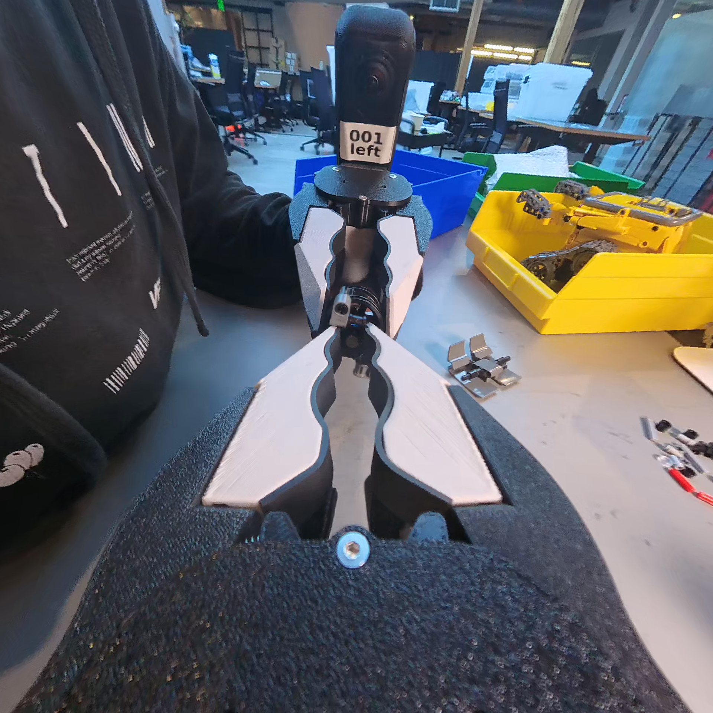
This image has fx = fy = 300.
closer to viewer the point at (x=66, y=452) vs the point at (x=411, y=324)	The point at (x=66, y=452).
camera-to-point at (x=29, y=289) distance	13.8 cm.
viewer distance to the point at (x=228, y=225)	31.9 cm.
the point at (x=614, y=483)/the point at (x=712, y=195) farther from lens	The point at (x=712, y=195).
